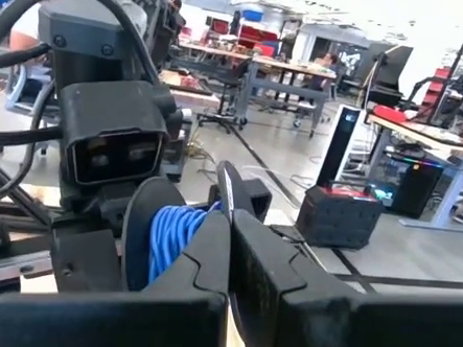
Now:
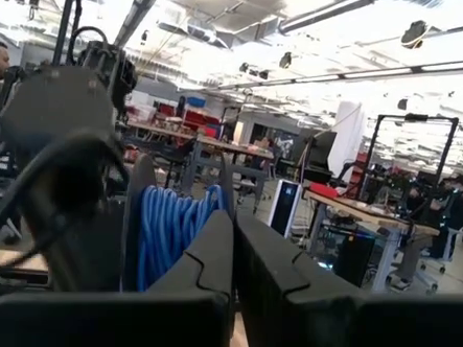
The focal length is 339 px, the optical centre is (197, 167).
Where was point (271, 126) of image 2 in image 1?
[335, 40]
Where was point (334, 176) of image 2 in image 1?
[405, 97]
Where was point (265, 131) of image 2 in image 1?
[329, 45]
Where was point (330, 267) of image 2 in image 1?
[389, 195]
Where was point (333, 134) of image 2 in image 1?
[409, 49]
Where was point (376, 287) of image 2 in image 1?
[438, 217]
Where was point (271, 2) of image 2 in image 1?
out of view
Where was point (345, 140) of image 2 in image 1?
[422, 57]
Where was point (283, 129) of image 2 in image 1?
[350, 42]
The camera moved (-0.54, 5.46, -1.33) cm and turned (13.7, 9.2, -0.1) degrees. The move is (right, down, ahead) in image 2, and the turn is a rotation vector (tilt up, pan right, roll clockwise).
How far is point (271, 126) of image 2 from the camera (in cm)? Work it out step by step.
Same point in image 1: (335, 40)
Lens distortion: small
With the camera's turn undone = (335, 40) rotated by (-13.7, -9.2, 0.1) degrees = (269, 130)
Shift in y = 130 - 126 = 4 px, too small to triangulate
Depth by eye ≈ 509.8 cm
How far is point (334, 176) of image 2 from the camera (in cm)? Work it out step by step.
Same point in image 1: (405, 97)
Lens distortion: small
With the camera's turn undone = (405, 97) rotated by (-13.7, -9.2, 0.1) degrees = (333, 182)
Shift in y = 182 - 176 = 6 px, too small to triangulate
Depth by eye ≈ 353.0 cm
